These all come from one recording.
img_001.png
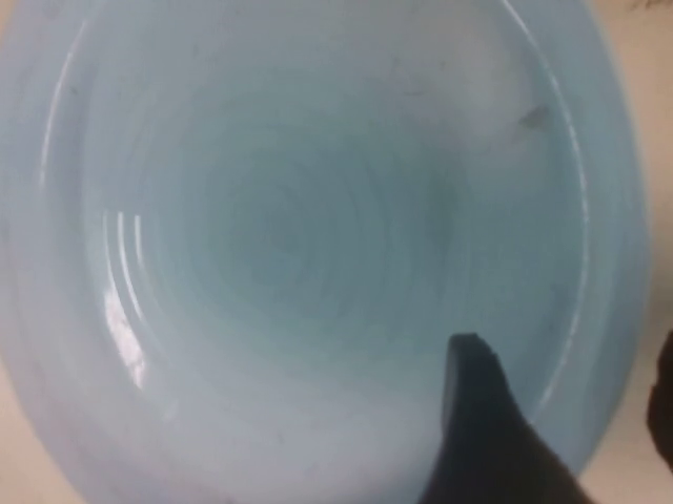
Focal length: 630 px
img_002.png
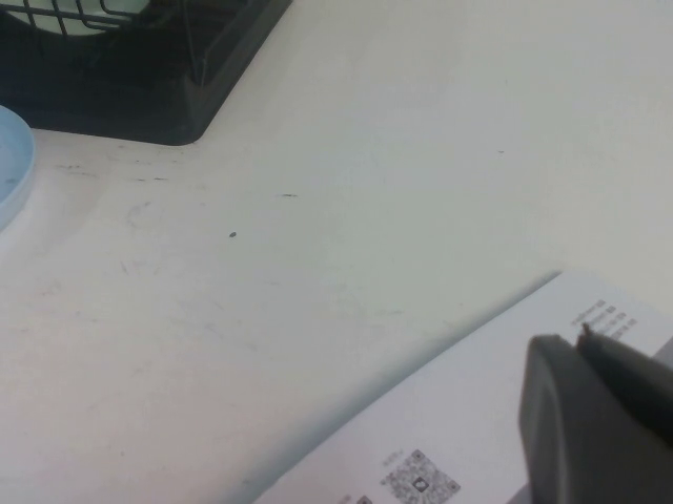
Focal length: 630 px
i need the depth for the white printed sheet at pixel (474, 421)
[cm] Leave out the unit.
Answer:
24
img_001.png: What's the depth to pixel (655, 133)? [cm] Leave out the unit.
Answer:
13
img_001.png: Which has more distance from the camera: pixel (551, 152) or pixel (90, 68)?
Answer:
pixel (90, 68)
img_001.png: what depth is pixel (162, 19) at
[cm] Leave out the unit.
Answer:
19
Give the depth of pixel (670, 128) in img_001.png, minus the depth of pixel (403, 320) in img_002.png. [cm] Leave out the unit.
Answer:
-15
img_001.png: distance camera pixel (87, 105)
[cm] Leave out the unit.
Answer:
21
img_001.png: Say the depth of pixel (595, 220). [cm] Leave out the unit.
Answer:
14
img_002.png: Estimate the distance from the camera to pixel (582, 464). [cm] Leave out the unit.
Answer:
7
